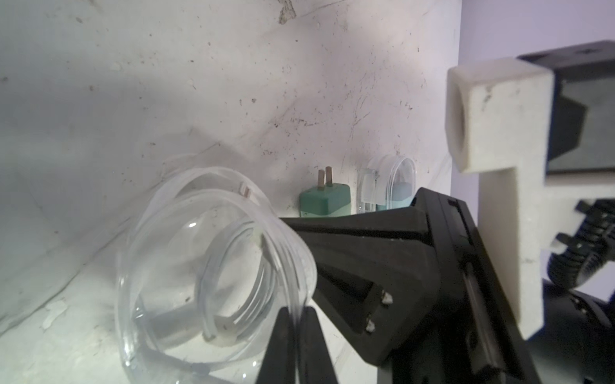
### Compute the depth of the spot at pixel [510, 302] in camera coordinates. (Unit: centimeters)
About 10.6 cm from the camera.

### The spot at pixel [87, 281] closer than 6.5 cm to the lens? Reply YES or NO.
NO

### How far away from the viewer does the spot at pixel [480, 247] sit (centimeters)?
About 13.0 cm from the camera.

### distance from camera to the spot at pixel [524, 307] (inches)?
I'd estimate 3.9 in.

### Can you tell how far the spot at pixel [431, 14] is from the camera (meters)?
Approximately 0.432 m.

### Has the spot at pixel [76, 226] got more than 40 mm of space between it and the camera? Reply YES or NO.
YES

